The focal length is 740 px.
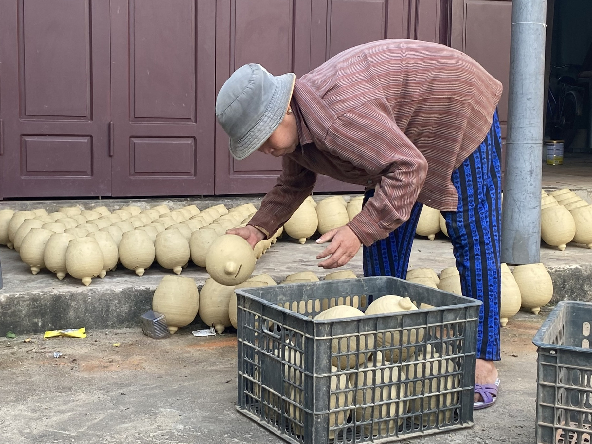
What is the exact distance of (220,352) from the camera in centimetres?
359

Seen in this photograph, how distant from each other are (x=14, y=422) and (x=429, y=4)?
5295 mm

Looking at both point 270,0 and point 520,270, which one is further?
point 270,0

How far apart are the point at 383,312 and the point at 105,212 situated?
10.8 feet

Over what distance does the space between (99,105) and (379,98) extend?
152 inches

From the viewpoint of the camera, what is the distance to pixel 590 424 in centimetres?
218

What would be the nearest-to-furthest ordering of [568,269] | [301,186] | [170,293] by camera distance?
[301,186], [170,293], [568,269]

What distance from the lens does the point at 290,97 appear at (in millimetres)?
2583

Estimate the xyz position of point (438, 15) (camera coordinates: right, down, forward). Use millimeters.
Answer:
(1298, -1881, 6707)

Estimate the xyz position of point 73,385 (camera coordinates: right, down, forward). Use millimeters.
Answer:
(-930, 682, 3086)

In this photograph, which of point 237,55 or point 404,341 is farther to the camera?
point 237,55

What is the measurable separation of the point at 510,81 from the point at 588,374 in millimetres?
2881

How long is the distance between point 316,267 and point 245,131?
6.68 ft

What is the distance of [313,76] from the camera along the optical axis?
8.93 feet

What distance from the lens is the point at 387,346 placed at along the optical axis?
8.67ft

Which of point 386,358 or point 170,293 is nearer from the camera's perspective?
point 386,358

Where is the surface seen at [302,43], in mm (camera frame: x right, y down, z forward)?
(54, -1542, 6363)

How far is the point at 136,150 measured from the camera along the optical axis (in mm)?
6068

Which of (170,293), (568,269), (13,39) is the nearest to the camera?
(170,293)

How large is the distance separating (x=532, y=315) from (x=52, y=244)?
9.20 feet

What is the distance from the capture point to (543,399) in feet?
7.28

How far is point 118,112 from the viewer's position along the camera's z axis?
600cm

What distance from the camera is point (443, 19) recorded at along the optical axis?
6749 mm
